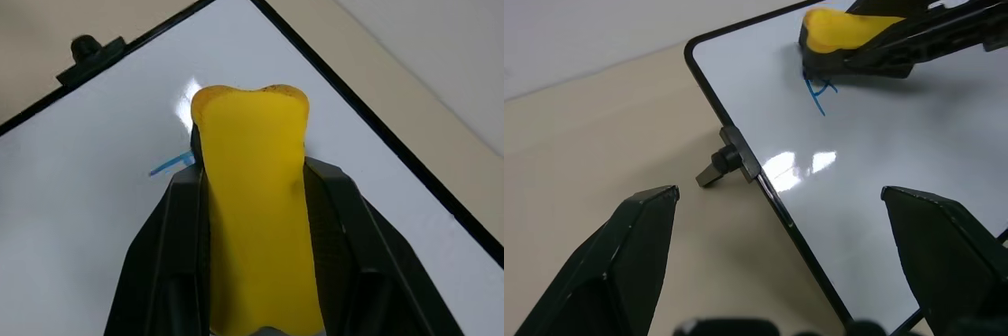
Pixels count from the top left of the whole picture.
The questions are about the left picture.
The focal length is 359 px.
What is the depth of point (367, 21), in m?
0.194
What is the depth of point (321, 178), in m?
0.082
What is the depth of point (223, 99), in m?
0.099
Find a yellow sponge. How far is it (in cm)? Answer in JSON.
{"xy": [252, 196], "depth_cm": 9.2}
